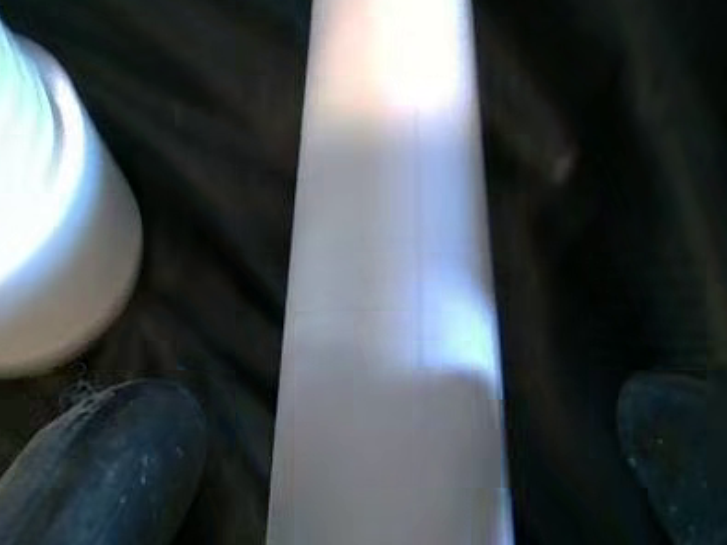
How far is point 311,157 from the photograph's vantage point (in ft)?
0.369

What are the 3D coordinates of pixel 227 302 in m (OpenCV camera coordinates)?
(-0.023, 0.005, 0.127)

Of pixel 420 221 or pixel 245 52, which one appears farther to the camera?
pixel 245 52

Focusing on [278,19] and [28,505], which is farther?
[278,19]

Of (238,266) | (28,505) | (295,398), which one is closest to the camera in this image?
(28,505)

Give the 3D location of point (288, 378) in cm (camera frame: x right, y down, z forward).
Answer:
(-1.0, 1.4, 9.5)

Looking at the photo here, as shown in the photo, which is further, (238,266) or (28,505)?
(238,266)

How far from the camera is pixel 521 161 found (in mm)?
133

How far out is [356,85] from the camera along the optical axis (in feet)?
0.377

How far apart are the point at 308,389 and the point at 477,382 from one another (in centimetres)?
2.2

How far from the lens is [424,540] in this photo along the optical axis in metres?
0.085

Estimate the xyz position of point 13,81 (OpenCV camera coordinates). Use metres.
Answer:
(-0.044, -0.024, 0.095)

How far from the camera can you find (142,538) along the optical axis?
7.4 cm

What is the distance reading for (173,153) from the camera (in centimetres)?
13.9

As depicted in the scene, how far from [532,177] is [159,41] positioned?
78mm

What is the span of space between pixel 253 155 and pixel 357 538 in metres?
0.077

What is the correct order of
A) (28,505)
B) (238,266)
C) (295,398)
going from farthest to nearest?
(238,266)
(295,398)
(28,505)

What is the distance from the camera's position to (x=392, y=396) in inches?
3.64

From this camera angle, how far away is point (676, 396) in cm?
8.7

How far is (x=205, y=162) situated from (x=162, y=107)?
15 mm

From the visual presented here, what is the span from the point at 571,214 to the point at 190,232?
2.61 inches

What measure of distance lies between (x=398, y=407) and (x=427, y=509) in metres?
0.013

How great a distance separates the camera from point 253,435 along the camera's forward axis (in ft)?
0.382
